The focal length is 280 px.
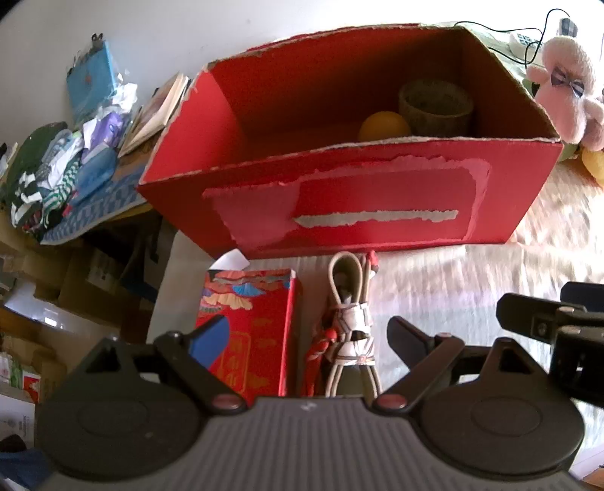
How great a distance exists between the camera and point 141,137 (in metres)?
0.428

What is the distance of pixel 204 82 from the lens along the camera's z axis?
9.78 inches

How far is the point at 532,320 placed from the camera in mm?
81

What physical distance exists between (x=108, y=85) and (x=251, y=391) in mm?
827

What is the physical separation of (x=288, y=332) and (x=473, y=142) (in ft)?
0.556

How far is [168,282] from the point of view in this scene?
0.956 feet

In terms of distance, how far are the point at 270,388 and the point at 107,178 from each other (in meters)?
0.550

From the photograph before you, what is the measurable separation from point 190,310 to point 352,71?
30.7 cm

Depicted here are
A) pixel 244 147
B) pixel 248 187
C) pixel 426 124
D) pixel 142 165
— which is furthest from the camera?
pixel 142 165

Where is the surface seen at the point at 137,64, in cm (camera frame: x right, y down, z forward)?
(-49.2, -52.7, 54.9)

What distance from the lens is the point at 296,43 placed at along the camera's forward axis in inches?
9.06

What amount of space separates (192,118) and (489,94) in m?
0.281

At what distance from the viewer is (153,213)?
0.386m

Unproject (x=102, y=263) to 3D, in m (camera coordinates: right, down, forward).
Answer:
(-0.937, 0.055, 1.000)

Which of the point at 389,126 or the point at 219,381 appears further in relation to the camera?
the point at 389,126

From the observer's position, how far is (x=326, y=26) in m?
0.499

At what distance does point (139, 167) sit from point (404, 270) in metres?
0.471

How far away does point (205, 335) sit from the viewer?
0.357 feet

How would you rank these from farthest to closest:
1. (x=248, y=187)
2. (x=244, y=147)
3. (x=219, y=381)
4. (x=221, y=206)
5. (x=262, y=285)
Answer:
(x=244, y=147) → (x=262, y=285) → (x=221, y=206) → (x=248, y=187) → (x=219, y=381)

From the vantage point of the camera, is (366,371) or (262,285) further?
(262,285)

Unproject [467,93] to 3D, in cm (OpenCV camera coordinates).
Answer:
(16.6, -16.8, 23.2)

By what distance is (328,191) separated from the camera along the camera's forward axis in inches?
6.63

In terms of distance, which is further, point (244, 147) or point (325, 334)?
point (244, 147)
